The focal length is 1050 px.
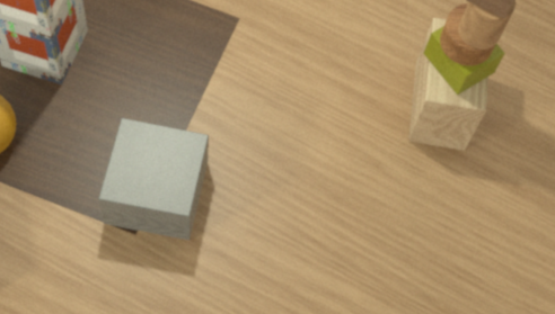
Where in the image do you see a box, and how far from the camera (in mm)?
[153,179], 943 mm

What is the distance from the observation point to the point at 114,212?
3.129 ft

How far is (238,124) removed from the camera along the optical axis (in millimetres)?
1041

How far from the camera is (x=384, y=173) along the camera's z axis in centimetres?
103.0

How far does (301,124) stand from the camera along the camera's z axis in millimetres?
1046

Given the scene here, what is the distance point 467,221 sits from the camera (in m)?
1.015

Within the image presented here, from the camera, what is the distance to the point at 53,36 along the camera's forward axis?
3.173ft

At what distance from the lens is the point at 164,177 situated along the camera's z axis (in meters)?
0.944

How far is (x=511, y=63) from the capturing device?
3.588 ft
